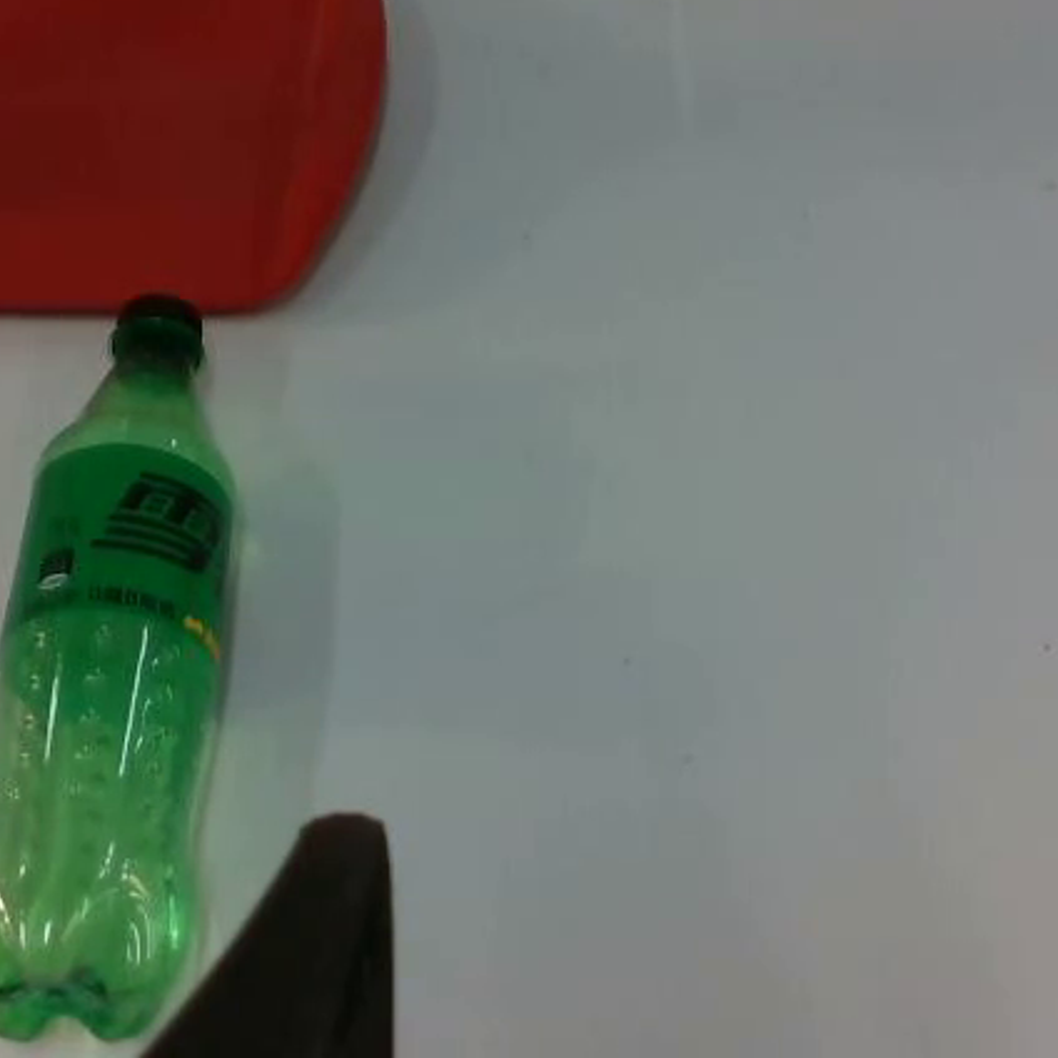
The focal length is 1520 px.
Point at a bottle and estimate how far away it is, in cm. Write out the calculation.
Position in the image: (68, 889)
Edge pixels: (2, 650), (215, 693)
Span in the image = sqrt((215 - 2)^2 + (693 - 650)^2) = 217 px
Physical span ≈ 5.9 cm
Distance from the camera = focal length * physical span / span in the image = 1520 * 5.9 / 217 = 41.3 cm
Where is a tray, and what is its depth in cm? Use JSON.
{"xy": [106, 111], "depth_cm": 64.9}
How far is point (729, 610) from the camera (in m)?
0.480
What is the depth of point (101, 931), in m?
0.379
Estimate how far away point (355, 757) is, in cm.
45.0
